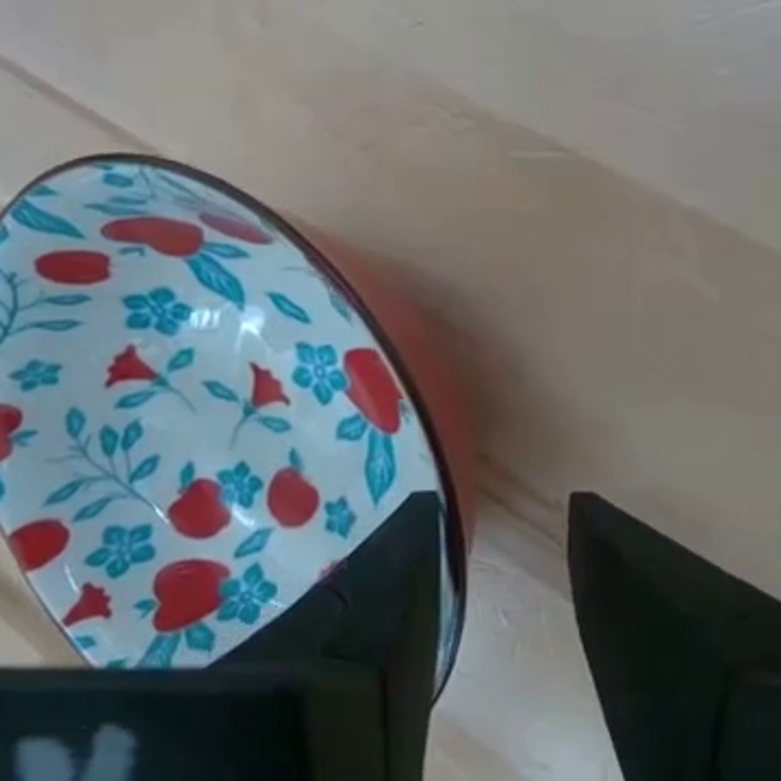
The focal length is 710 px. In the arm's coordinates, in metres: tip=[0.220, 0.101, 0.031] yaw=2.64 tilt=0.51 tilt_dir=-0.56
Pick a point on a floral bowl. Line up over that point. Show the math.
Floral bowl: at (205, 437)
Going straight down, the gripper lands at: (593, 421)
Error right in the picture ≈ -0.095 m
Error up in the picture ≈ -0.017 m
Picture right, in the arm's axes = (cos(yaw), sin(yaw)) = (cos(2.64), sin(2.64)) = (-0.877, 0.481)
Picture up, in the arm's axes = (-sin(yaw), cos(yaw)) = (-0.481, -0.877)
Move = error right · picture right + error up · picture up = -0.095 · (-0.877, 0.481) + (-0.017) · (-0.481, -0.877) = (0.091, -0.031) m
New position = tip + move = (0.220, 0.101) + (0.091, -0.031) = (0.311, 0.070) m
Distance to move = √(0.091² + (-0.031)²) = 0.096 m
Lined up to begin with (within 0.02 m)? 0.096 ≥ 0.02, so no
